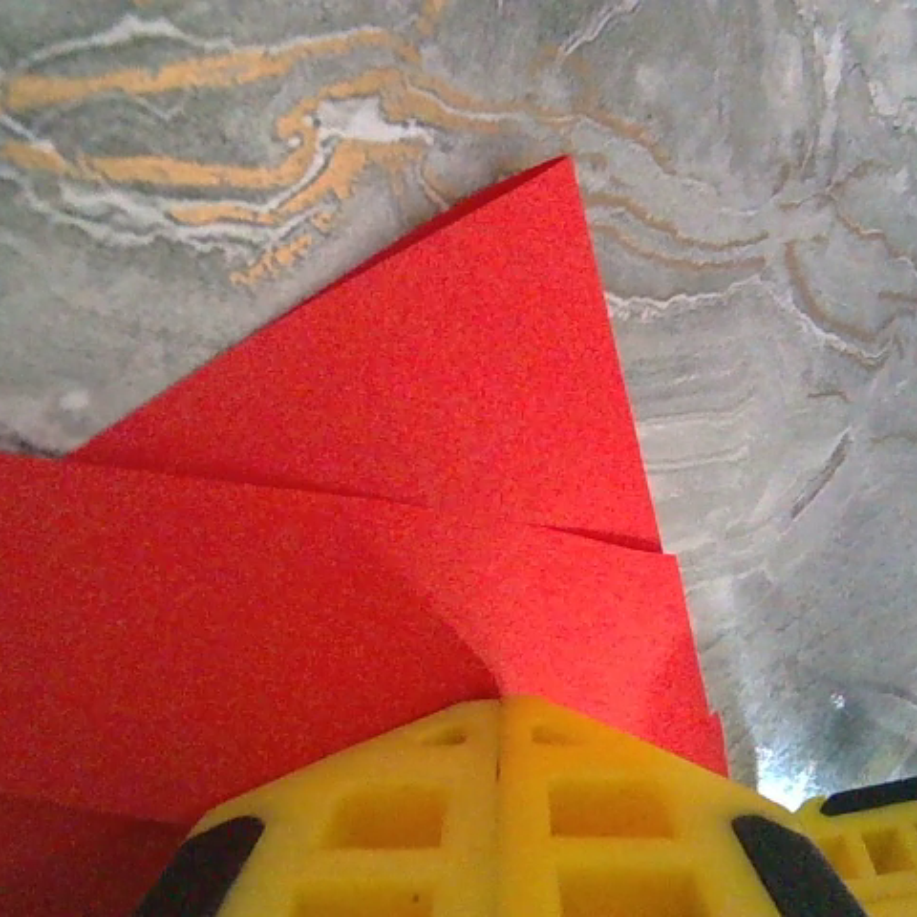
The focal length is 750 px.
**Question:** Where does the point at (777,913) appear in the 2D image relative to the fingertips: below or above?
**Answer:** below

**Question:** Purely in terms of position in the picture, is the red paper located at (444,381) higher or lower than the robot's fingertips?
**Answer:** higher

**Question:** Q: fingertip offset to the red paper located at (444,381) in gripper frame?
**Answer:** 0.5 centimetres left, 4.8 centimetres up and 0.1 centimetres back

